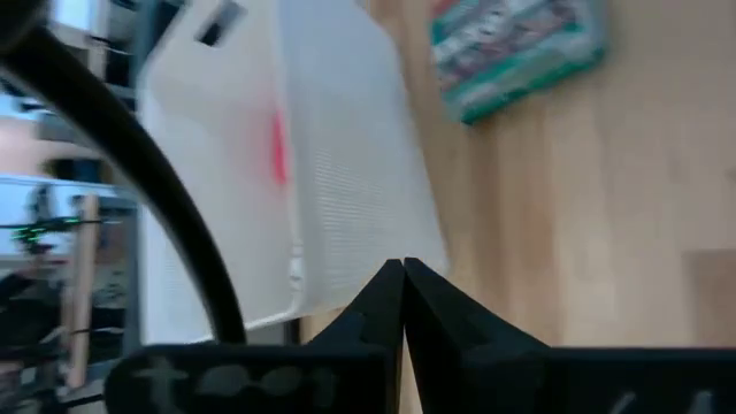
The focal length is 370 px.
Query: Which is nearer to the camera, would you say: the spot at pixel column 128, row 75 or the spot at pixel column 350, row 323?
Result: The nearer one is the spot at pixel column 350, row 323.
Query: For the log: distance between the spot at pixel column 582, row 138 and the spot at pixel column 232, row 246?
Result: Estimated: 44 centimeters.
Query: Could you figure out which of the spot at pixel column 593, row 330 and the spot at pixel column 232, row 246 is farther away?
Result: The spot at pixel column 232, row 246 is the more distant one.
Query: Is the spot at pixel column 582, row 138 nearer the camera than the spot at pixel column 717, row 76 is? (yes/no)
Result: No.
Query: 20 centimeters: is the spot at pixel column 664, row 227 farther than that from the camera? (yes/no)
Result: Yes.
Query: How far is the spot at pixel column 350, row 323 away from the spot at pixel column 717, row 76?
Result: Approximately 34 centimeters.
